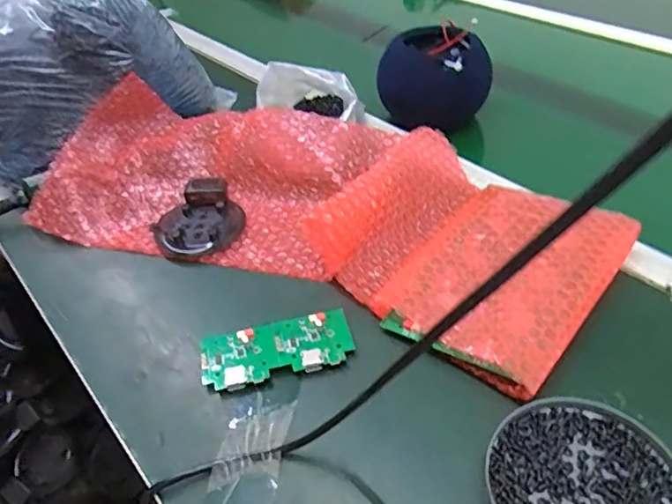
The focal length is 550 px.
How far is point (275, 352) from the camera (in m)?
0.427
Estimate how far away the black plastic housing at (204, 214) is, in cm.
55.2
